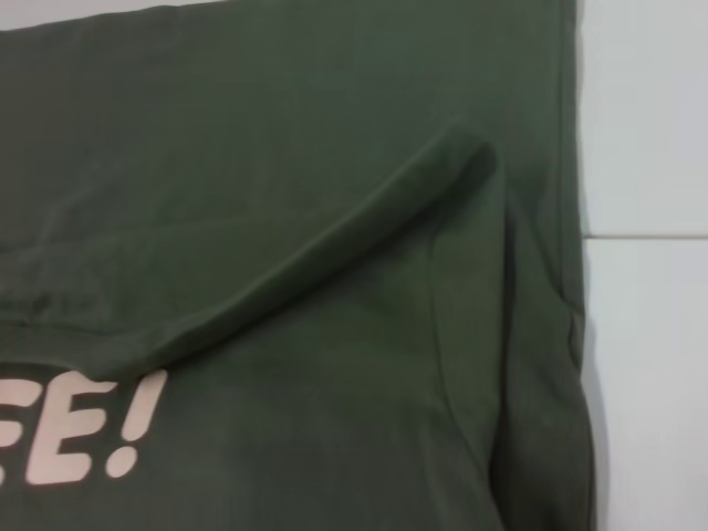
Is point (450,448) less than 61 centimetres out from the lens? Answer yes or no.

yes

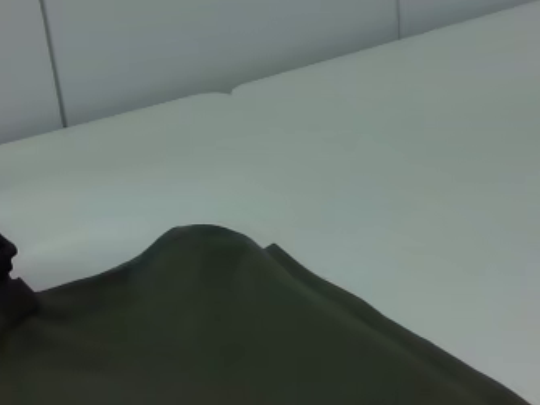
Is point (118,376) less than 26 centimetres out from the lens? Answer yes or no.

no

